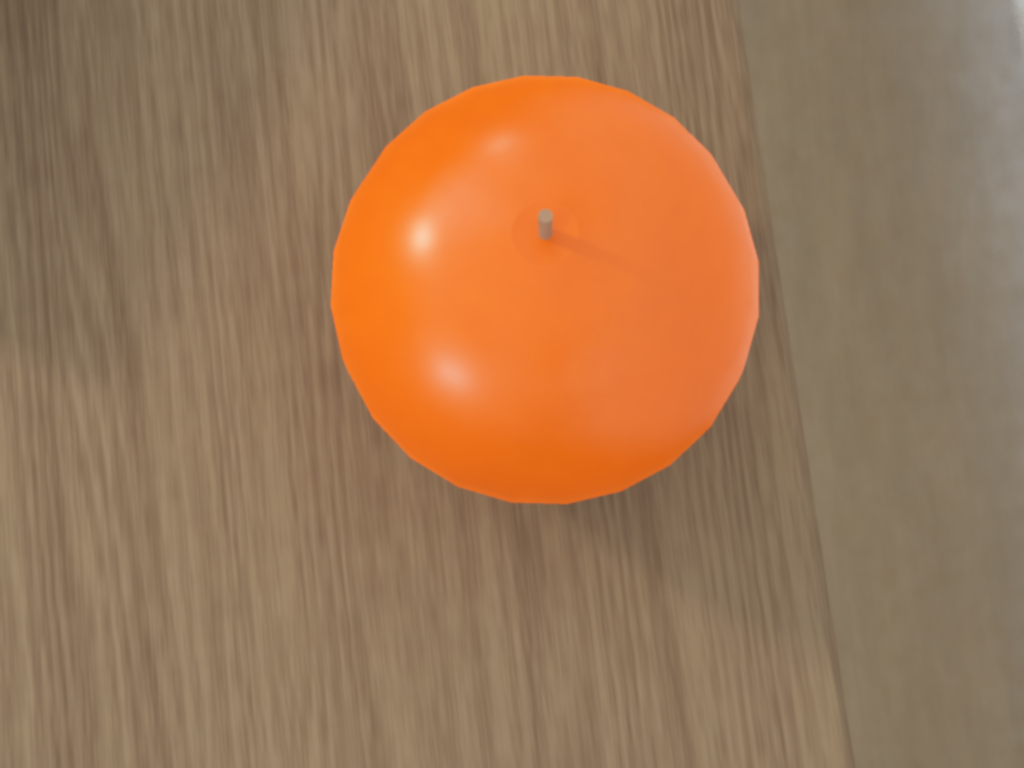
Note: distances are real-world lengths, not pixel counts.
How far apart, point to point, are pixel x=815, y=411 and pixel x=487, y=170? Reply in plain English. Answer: Around 53.2 cm.
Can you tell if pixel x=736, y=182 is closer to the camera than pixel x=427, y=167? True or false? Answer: False
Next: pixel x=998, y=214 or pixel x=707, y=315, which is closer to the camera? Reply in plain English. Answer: Pixel x=707, y=315 is nearer the lens.
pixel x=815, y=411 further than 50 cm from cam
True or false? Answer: True
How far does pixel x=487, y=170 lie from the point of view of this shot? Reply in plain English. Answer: It's roughly 34.3 cm from the lens.
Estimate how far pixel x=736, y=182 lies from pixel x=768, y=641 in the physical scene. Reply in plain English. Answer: I'd say 10.0 cm.
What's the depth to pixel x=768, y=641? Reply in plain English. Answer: The depth is 39.8 cm.
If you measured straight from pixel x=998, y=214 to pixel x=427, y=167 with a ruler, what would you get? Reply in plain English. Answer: 22.7 cm
